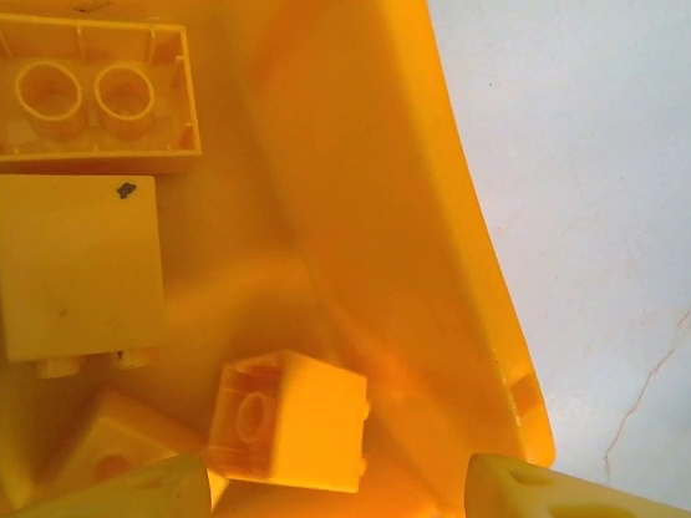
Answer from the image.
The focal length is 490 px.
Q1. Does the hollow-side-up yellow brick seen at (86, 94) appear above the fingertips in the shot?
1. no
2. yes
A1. 2

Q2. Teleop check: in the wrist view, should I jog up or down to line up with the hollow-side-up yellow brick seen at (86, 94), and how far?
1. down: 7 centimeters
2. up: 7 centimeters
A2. 2

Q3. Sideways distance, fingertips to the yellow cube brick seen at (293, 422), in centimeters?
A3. Left: 1 centimeter

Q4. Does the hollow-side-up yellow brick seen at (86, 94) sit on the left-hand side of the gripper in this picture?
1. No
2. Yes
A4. 2

